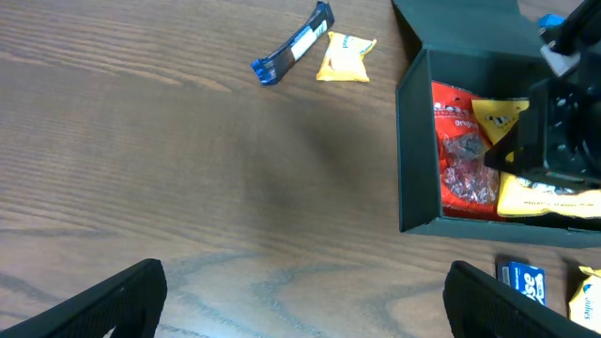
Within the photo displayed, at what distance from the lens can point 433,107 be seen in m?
0.283

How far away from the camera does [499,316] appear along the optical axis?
0.070 m

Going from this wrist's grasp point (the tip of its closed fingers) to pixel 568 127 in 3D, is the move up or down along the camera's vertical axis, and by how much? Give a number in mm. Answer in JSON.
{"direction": "up", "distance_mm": 62}

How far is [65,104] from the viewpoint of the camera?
344mm

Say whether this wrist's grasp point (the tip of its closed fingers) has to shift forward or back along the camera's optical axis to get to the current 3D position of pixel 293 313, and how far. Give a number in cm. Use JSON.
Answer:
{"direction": "forward", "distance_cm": 19.5}

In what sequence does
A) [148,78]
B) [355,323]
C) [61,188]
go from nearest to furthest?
[355,323] → [61,188] → [148,78]

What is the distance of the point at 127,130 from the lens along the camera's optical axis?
0.339m

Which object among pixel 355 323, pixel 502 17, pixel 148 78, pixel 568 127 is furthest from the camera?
pixel 502 17

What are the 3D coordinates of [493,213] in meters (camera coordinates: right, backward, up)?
(0.199, -0.317, -0.046)

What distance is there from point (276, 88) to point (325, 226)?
6.95 inches

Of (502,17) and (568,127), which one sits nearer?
(568,127)

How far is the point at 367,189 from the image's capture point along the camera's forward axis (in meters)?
0.339

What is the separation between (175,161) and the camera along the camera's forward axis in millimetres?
331

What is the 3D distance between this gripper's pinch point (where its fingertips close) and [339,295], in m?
0.226

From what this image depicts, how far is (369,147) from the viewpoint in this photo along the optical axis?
356 mm

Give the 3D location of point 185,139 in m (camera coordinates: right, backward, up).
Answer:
(-0.132, -0.341, 0.034)

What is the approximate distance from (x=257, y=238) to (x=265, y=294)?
0.179 feet

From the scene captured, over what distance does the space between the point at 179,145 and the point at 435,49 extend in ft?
0.964

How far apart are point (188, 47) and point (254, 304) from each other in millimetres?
314

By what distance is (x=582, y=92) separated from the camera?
0.674ft

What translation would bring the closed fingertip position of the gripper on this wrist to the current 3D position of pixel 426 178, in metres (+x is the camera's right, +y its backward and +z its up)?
(0.113, -0.181, 0.025)

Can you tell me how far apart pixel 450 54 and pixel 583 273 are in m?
0.276

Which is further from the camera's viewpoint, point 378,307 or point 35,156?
point 35,156

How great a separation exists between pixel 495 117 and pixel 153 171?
38.4 cm

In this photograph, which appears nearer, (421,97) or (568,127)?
(568,127)

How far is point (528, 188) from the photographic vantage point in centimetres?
29.8

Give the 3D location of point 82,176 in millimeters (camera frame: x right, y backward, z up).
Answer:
(-232, -317, -8)
